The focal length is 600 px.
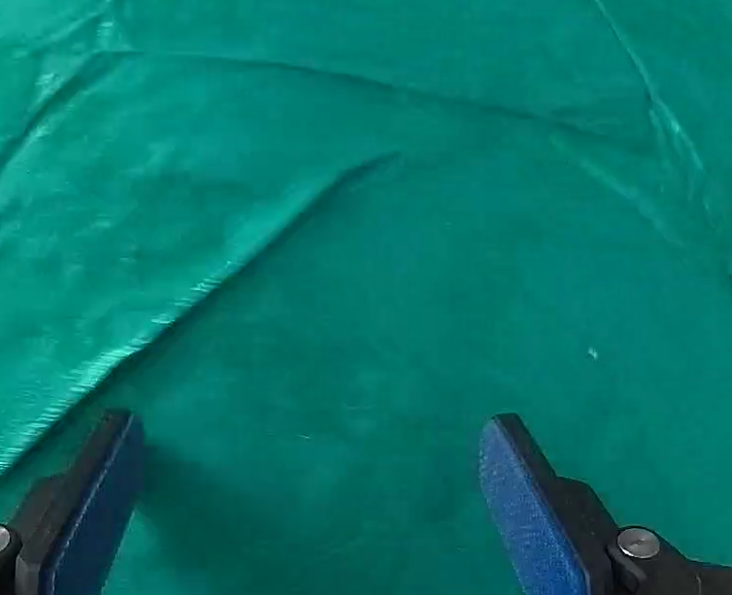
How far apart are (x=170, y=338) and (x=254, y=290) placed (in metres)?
0.024

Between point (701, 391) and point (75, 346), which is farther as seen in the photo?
point (701, 391)

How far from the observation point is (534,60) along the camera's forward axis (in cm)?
23.7

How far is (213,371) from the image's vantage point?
0.130 metres

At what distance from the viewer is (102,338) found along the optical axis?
0.129m

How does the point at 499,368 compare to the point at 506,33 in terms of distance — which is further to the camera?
the point at 506,33

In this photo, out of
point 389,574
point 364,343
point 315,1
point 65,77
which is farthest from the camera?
point 315,1

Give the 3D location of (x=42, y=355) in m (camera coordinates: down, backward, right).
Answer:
(0.014, -0.123, -0.073)

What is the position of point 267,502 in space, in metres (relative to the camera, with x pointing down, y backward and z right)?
(0.042, -0.117, -0.019)

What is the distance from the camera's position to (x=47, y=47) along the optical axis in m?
0.184

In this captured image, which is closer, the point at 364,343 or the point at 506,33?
the point at 364,343

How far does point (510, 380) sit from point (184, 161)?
0.352 ft

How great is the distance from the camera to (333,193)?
0.167 metres

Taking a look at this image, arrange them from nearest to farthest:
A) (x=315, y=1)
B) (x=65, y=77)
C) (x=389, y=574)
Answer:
1. (x=389, y=574)
2. (x=65, y=77)
3. (x=315, y=1)

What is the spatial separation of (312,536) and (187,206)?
0.299 ft

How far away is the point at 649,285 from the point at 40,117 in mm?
199

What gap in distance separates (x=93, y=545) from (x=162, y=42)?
177 mm

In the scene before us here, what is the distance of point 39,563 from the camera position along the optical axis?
66 mm

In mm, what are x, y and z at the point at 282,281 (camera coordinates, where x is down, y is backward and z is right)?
(-4, -147, -21)

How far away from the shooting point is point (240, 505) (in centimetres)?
11.5

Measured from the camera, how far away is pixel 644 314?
0.543ft

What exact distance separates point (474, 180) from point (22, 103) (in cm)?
14.9

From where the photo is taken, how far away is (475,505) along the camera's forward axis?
12.5 cm
